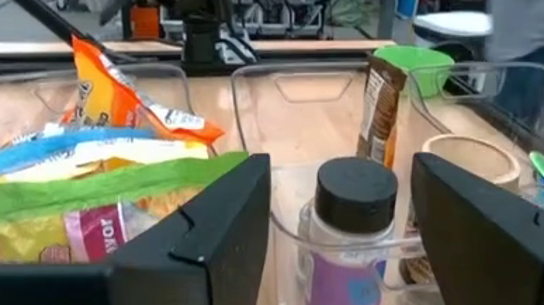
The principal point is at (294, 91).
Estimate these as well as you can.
Report the 3D vector pointing from the gripper's fingertips to the orange snack packet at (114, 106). Axes: x right, y up, z backward. Units: m.
Answer:
(-0.136, 0.009, -0.205)
